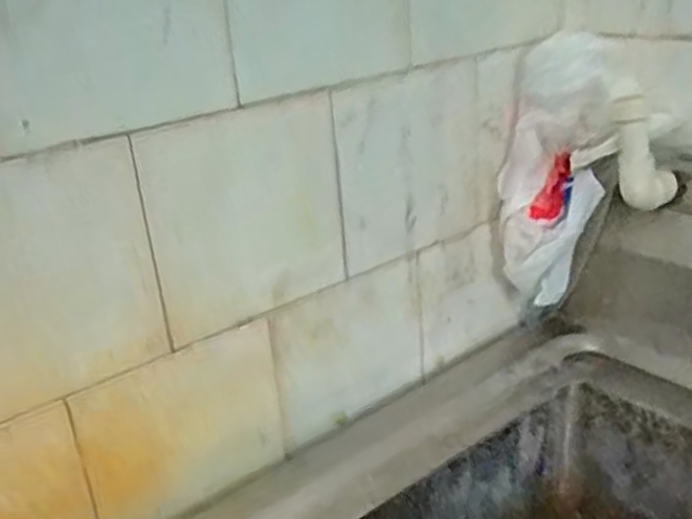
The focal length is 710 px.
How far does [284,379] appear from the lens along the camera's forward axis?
557mm

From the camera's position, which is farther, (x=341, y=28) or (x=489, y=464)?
(x=489, y=464)

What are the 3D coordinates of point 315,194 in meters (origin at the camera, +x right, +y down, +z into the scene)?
(-0.022, -0.048, 0.520)

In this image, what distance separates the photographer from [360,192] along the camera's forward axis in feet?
1.78

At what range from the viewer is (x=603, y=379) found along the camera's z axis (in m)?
0.64

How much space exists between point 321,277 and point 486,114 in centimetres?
20.7

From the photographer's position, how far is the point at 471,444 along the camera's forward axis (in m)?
0.56

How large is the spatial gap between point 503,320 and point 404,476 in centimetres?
23.6

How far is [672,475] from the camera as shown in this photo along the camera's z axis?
59.0cm

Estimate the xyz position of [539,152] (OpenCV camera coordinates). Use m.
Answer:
(0.168, -0.093, 0.621)

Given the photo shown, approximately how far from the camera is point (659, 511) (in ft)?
2.00

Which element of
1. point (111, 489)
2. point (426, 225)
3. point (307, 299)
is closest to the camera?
point (111, 489)

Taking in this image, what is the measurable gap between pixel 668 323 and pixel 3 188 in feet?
1.80

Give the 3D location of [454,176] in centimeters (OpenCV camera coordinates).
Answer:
(9.3, -7.1, 60.7)

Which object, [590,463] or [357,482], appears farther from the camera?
[590,463]

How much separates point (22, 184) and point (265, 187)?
0.16 m

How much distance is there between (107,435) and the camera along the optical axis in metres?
0.47

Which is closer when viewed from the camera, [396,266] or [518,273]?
[396,266]

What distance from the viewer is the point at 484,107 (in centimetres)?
60.7

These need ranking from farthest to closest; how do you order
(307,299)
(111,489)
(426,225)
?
1. (426,225)
2. (307,299)
3. (111,489)

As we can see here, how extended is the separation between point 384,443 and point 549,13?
0.40m

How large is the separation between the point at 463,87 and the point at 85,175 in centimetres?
31.9

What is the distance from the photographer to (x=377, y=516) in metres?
0.51
